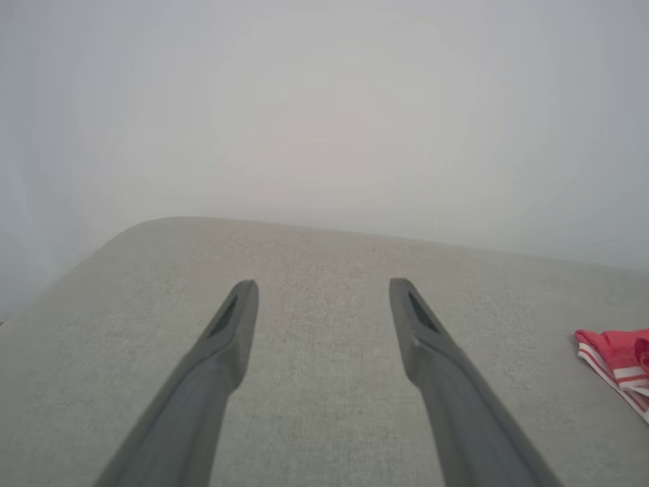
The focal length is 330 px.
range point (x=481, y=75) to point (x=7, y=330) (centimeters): 67
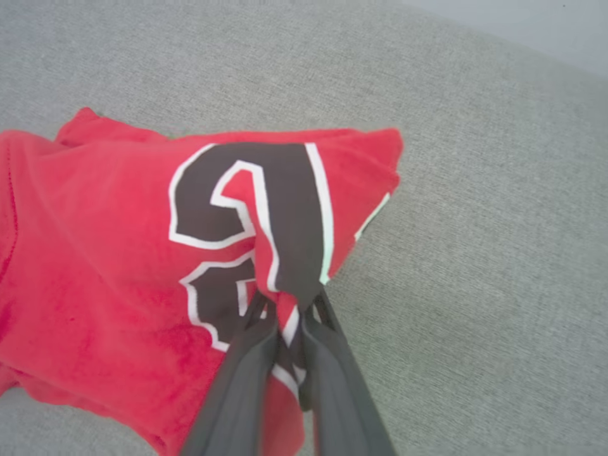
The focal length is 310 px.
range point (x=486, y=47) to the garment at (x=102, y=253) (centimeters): 30
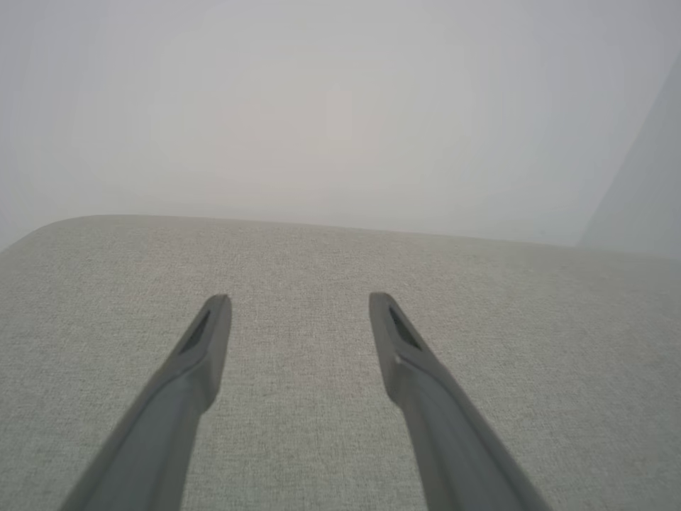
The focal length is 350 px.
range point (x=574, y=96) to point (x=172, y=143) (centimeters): 71
